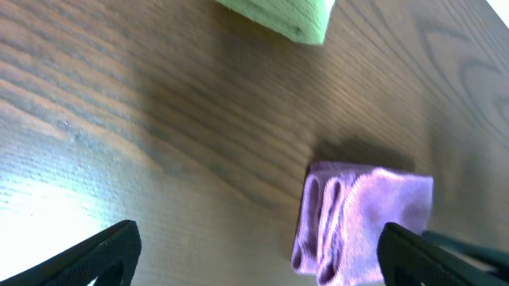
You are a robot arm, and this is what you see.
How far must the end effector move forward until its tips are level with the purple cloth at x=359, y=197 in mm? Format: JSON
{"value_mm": 97}

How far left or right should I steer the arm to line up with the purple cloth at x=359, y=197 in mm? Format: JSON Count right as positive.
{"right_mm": 84}

